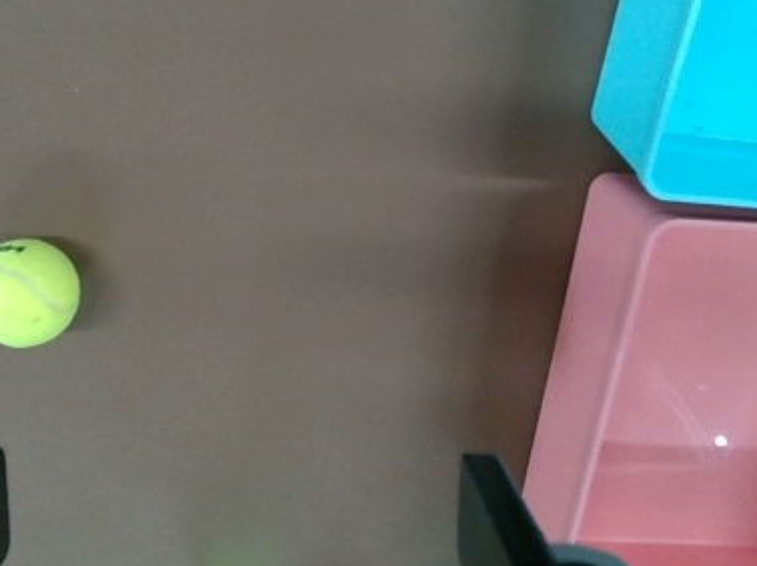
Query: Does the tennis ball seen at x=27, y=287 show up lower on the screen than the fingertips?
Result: No.
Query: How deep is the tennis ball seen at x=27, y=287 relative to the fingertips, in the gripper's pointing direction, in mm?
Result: Approximately 297 mm.
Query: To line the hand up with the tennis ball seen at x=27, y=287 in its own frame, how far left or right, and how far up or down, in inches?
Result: Shift 5.7 in to the left and 1.2 in down.
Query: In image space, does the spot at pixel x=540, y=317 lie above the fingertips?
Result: Yes.
